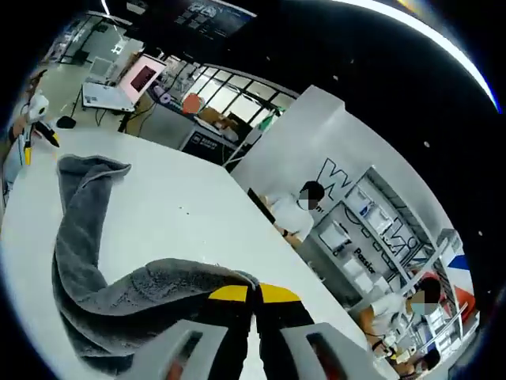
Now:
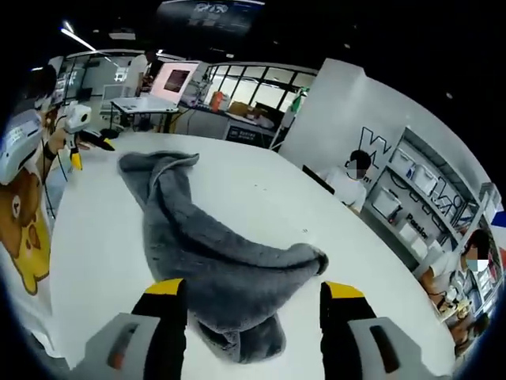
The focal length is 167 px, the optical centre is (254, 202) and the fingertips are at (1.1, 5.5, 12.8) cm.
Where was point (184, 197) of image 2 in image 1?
[94, 213]
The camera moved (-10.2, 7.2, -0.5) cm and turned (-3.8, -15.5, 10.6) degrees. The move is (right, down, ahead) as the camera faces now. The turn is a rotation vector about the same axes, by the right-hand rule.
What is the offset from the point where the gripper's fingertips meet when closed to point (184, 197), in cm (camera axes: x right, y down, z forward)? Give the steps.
Match in image 1: (94, 213)
Lens distortion: too large to triangulate
Estimated depth ~ 25.0 cm
Right of the camera ~ -11.1 cm
Down from the camera ~ -0.9 cm
Offset = (right, down, depth) - fingertips = (-11.1, -0.9, 25.0) - (1.1, 5.5, 12.8) = (-12.2, -6.4, 12.2) cm
Between the fingers? no
